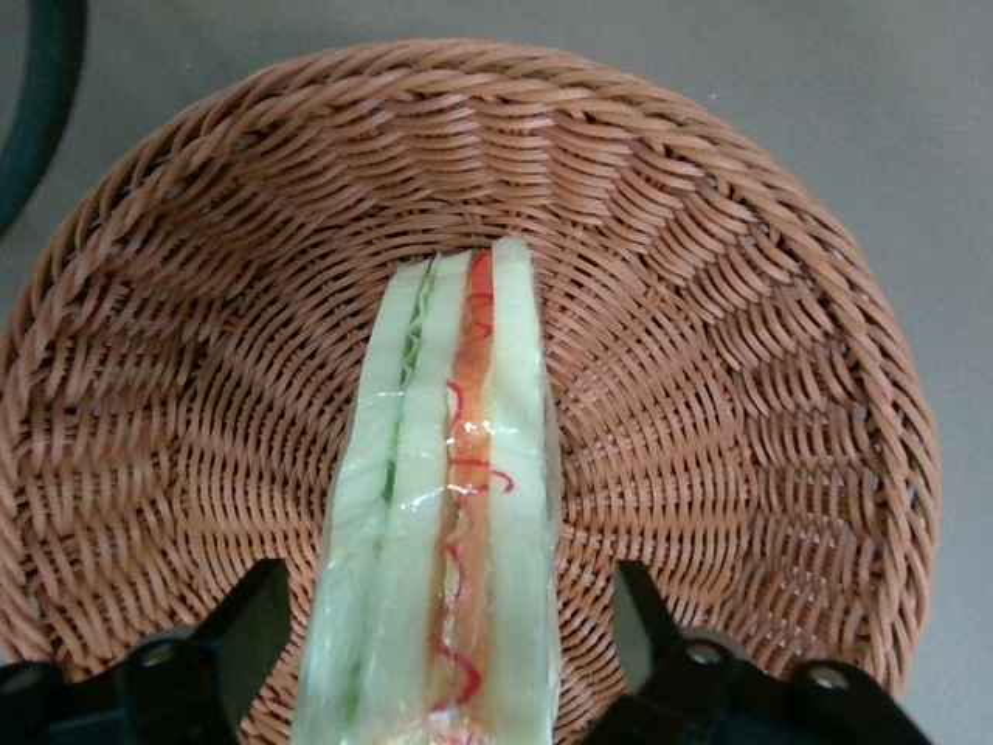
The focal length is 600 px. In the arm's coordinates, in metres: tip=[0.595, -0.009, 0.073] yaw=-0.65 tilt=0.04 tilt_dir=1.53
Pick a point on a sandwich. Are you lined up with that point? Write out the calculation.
Sandwich: at (442, 512)
Going straight down, the gripper lands at: (456, 573)
Offset right in the picture ≈ 0.001 m
Offset up in the picture ≈ 0.027 m
Picture right, in the arm's axes = (cos(yaw), sin(yaw)) = (cos(-0.65), sin(-0.65)) = (0.796, -0.605)
Picture up, in the arm's axes = (-sin(yaw), cos(yaw)) = (0.605, 0.796)
Move = offset right × picture right + offset up × picture up = 0.001 × (0.796, -0.605) + 0.027 × (0.605, 0.796) = (0.017, 0.021) m
Goal = tip + move = (0.595, -0.009) + (0.017, 0.021) = (0.612, 0.012) m
Distance to move = √(0.017² + 0.021²) = 0.027 m
Lined up (within 0.02 m)? 0.027 ≥ 0.02, so no
